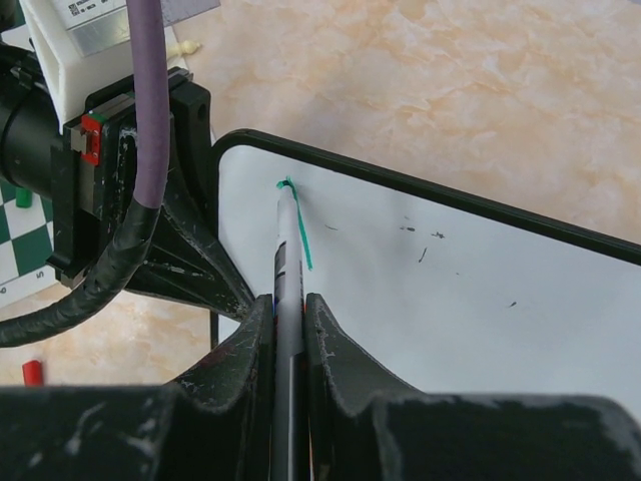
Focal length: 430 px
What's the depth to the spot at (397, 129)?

About 37 centimetres

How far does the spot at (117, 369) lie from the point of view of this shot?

About 34 centimetres

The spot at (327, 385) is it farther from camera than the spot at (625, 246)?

No

